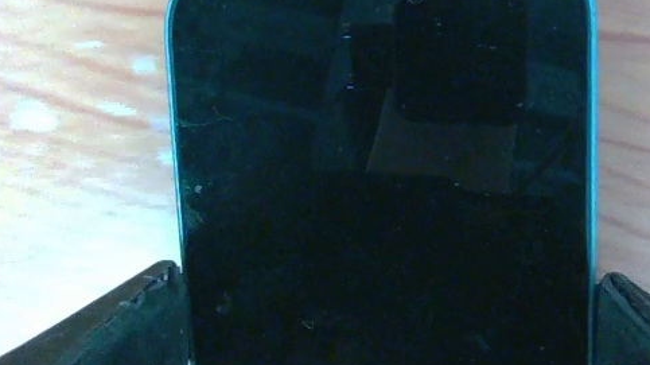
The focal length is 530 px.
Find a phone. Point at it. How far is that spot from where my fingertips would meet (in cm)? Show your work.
Where the fingertips would meet: at (391, 290), depth ≈ 9.6 cm
Phone: at (385, 129), depth ≈ 8.7 cm
Forward = object depth − fingertip depth = 8.7 − 9.6 = -0.9 cm
Right of the fingertips ≈ -0.1 cm
Down from the fingertips ≈ -2.9 cm
Total distance = √(forward² + right² + down²) = √((-0.9)² + (-0.1)² + (-2.9)²) = 3.0 cm
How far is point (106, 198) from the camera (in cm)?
10.0
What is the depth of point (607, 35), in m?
0.093
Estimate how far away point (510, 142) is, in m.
0.085
